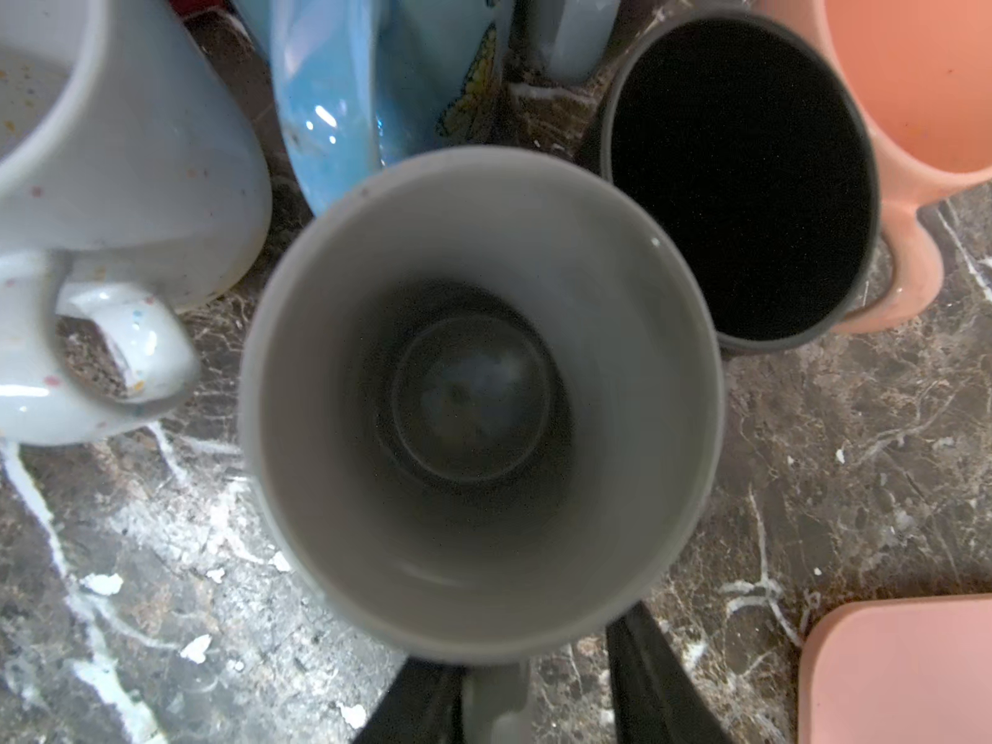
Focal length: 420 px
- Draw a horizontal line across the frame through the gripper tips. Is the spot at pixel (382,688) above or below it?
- Below
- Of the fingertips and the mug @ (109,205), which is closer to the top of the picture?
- The mug @ (109,205)
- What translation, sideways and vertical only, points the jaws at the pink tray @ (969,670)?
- Right: 23.4 cm / down: 15.1 cm
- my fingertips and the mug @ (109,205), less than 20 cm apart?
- Yes
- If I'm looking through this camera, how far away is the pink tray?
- About 22.5 cm
